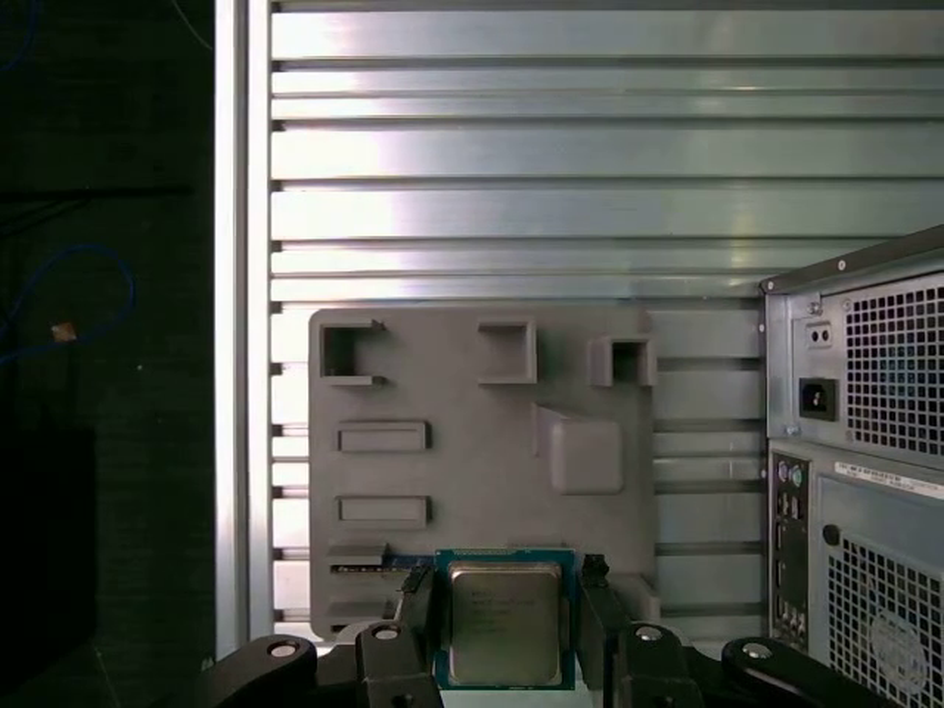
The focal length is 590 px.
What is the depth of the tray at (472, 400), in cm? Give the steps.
True span ≈ 21.7 cm
Opposite edges: (309, 468), (650, 463)
Apparent span = √((650 − 309)² + (468 − 463)²) = 341 px
Distance = focal length × true span ÷ apparent span = 590 × 21.7 ÷ 341 = 37.5 cm
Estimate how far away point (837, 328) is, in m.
0.32
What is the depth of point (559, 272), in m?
0.38
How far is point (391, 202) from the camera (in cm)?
38.3
